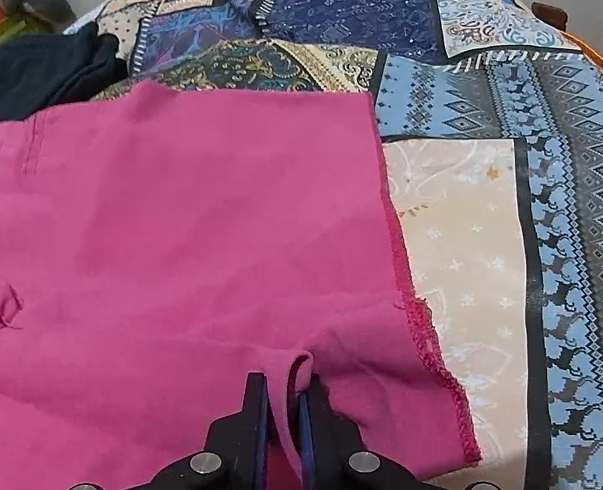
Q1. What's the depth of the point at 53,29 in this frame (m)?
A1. 1.254 m

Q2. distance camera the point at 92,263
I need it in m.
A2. 0.161 m

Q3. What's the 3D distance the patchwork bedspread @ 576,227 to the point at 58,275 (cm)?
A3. 24.5 cm

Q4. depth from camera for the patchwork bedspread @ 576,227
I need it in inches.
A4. 6.2 in

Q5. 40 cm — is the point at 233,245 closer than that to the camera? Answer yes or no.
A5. Yes

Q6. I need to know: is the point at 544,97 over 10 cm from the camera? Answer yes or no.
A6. Yes

